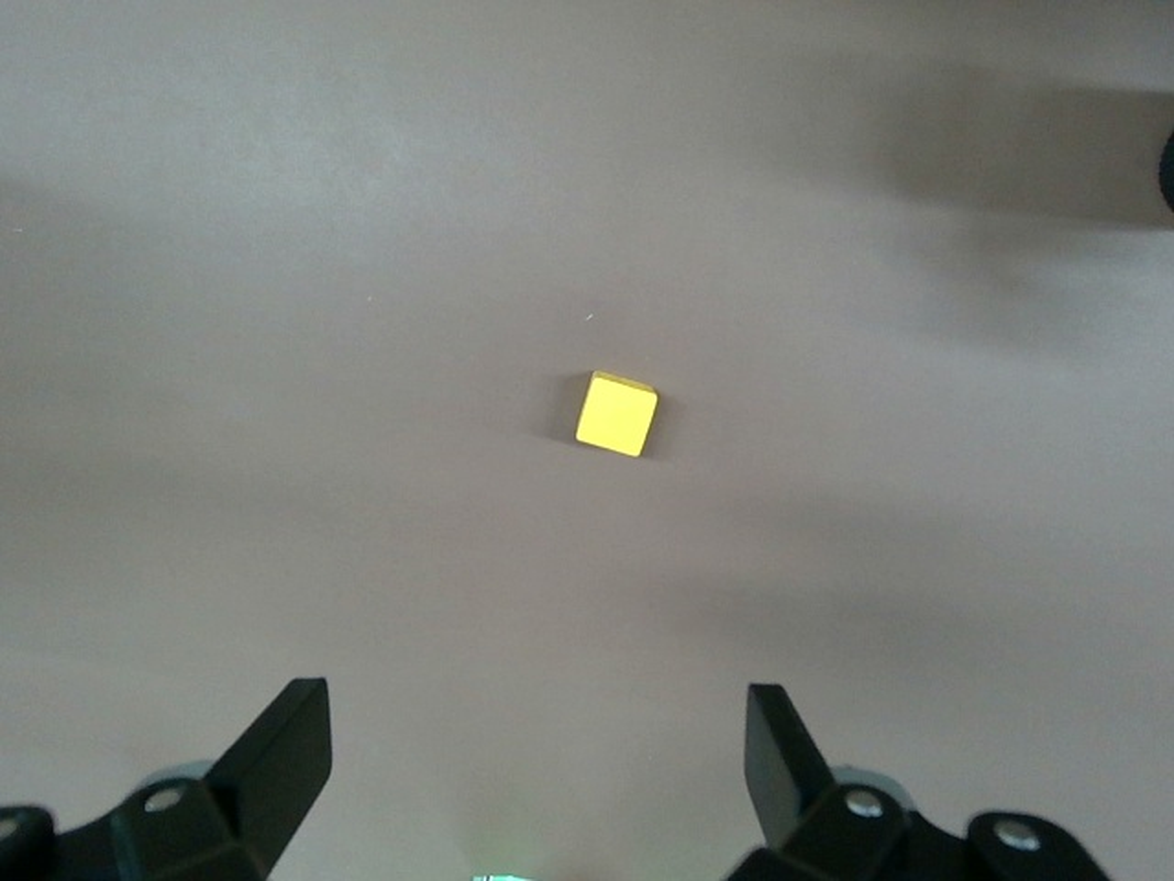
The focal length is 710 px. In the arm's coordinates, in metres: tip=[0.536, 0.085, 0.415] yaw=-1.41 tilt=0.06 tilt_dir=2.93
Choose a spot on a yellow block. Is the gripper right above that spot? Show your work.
Yellow block: pixel (620, 404)
Spot straight below the gripper: (583, 436)
Gap right in the picture ≈ 0.028 m
Gap up in the picture ≈ 0.023 m
Picture right, in the arm's axes = (cos(yaw), sin(yaw)) = (cos(-1.41), sin(-1.41)) = (0.160, -0.987)
Picture up, in the arm's axes = (-sin(yaw), cos(yaw)) = (0.987, 0.160)
Move = gap right * picture right + gap up * picture up = 0.028 * (0.160, -0.987) + 0.023 * (0.987, 0.160) = (0.027, -0.024) m
New position = tip + move = (0.536, 0.085) + (0.027, -0.024) = (0.563, 0.061) m
Distance to move = sqrt(0.027^2 + (-0.024)^2) = 0.036 m
Lined up (within 0.02 m)? 0.036 >= 0.02, so no
